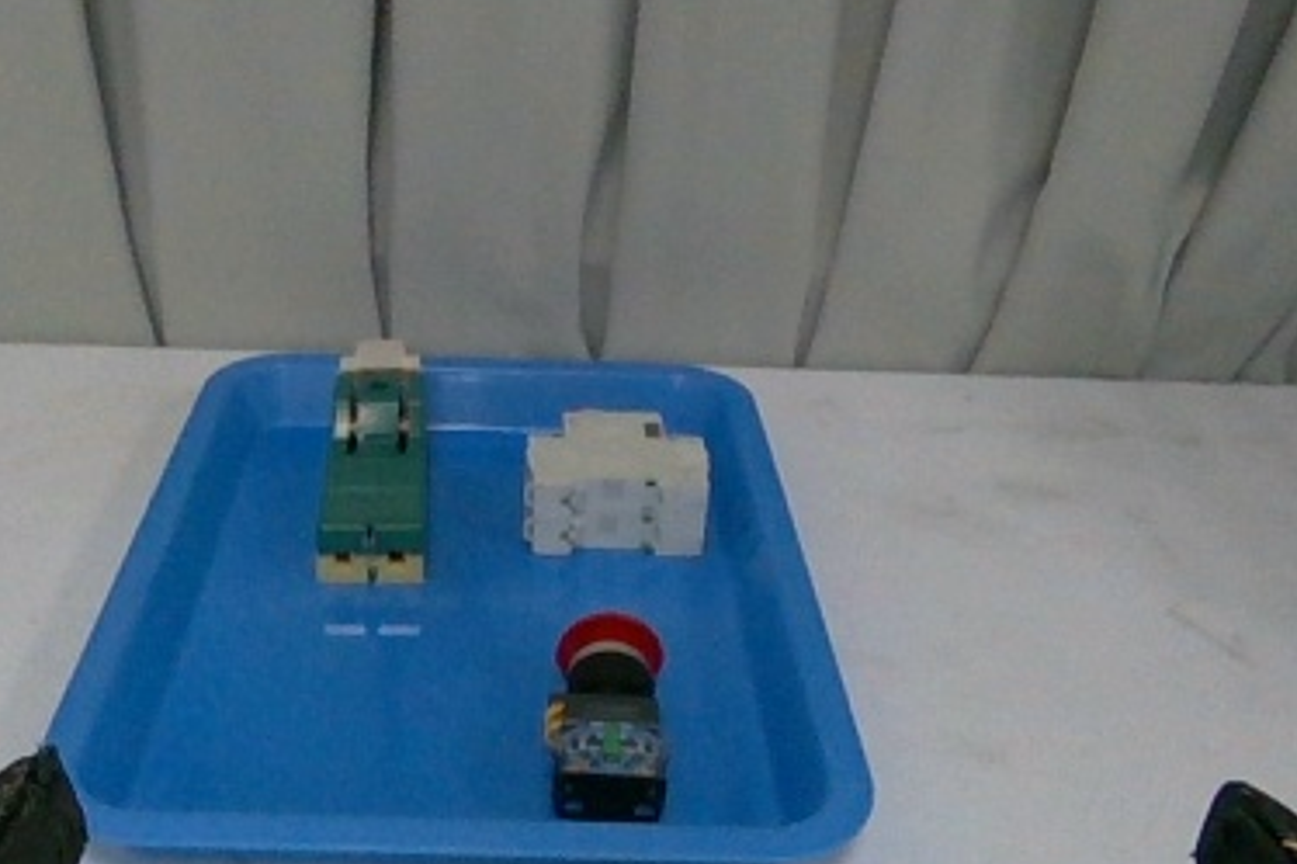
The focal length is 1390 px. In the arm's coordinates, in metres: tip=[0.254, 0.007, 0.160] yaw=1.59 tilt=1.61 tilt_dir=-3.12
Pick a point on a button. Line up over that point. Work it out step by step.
Button: pixel (612, 726)
Spot straight below the gripper: below the picture
Offset right in the picture: about 0.036 m
Offset up in the picture: about 0.278 m
Picture right, in the arm's axes = (cos(yaw), sin(yaw)) = (cos(1.59), sin(1.59)) = (-0.019, 1.000)
Picture up, in the arm's axes = (-sin(yaw), cos(yaw)) = (-1.000, -0.019)
Move = offset right * picture right + offset up * picture up = 0.036 * (-0.019, 1.000) + 0.278 * (-1.000, -0.019) = (-0.279, 0.031) m
Target = tip + move = (0.254, 0.007) + (-0.279, 0.031) = (-0.025, 0.038) m
Distance to move = sqrt((-0.279)^2 + 0.031^2) = 0.281 m
Already lined up (within 0.02 m)? 0.281 >= 0.02, so no
